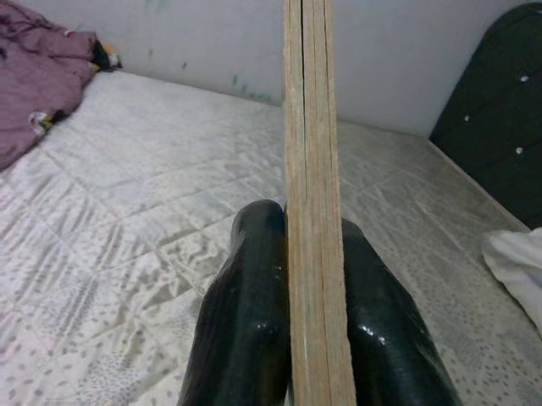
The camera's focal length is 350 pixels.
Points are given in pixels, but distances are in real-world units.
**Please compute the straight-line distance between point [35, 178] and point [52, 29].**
737 millimeters

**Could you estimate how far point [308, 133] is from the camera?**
70 millimeters

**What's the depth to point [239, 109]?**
1179 millimeters

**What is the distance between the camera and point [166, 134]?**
893 millimeters

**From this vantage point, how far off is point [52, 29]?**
1086 millimeters

